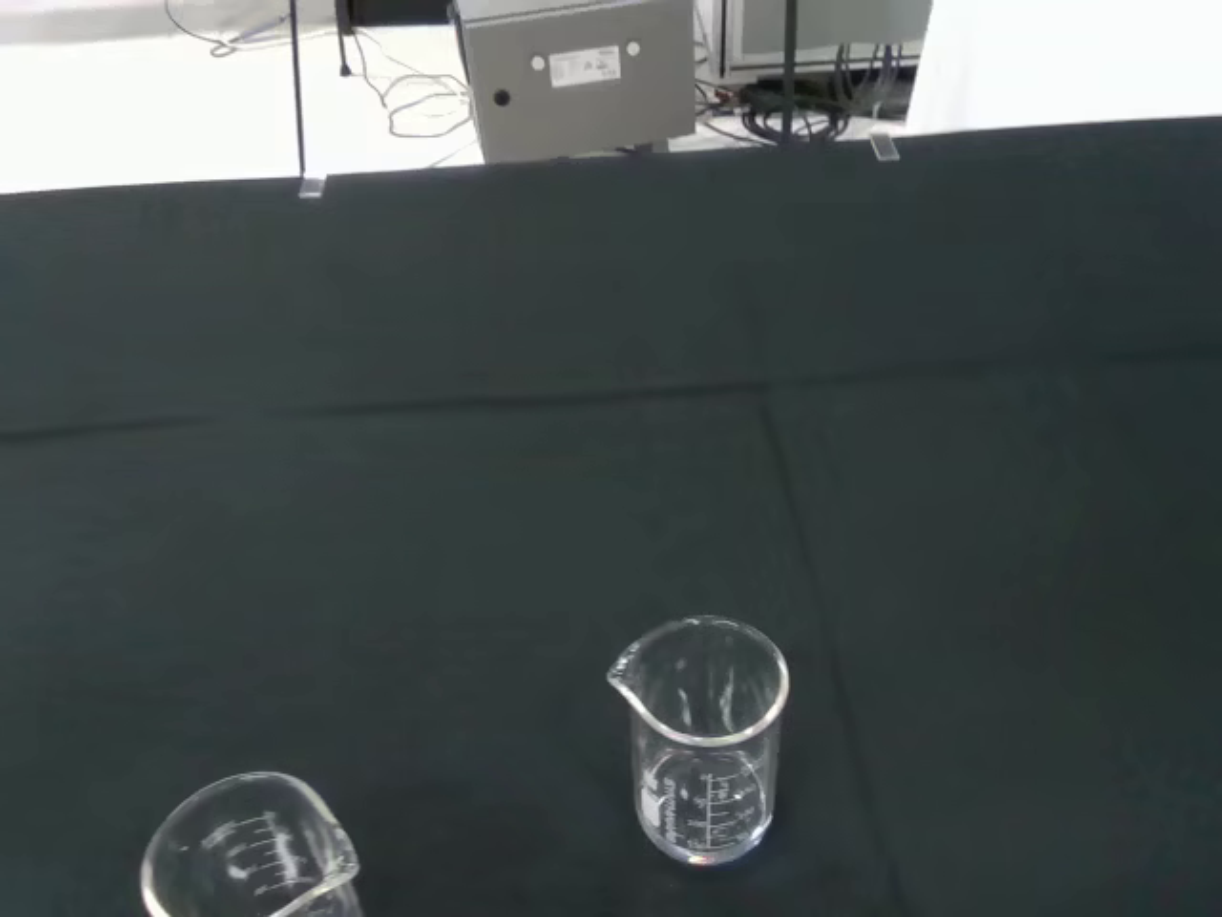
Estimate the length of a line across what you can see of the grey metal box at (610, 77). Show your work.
Actual size: about 39.0 cm
Opposite edges: (470, 81), (691, 76)
Size in the image = sqrt((691 - 470)^2 + (81 - 76)^2) = 221 px
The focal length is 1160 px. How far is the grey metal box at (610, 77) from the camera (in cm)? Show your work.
Depth = focal length * actual size / size in the image = 1160 * 39.0 / 221 = 204.7 cm
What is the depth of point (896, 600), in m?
0.635
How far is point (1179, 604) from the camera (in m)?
0.628
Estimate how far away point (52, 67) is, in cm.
276.0
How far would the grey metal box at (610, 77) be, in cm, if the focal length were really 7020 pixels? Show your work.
Depth = focal length * actual size / size in the image = 7020 * 39.0 / 221 = 1238.8 cm
